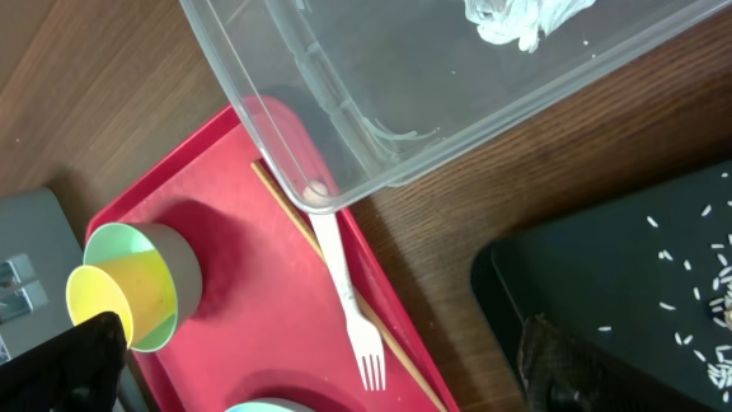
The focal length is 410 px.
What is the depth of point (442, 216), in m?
0.277
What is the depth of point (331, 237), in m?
0.304
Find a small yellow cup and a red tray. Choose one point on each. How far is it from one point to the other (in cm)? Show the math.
Small yellow cup: at (123, 285), depth ~ 30.3 cm
Red tray: at (262, 346), depth ~ 36.4 cm
Gap across the image ~ 11.6 cm
Depth gap = 36.4 - 30.3 = 6.1 cm
Straight-line distance = sqrt(gap across the image**2 + depth gap**2) = sqrt(11.6**2 + 6.1**2) = 13.1 cm
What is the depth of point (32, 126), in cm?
46.6
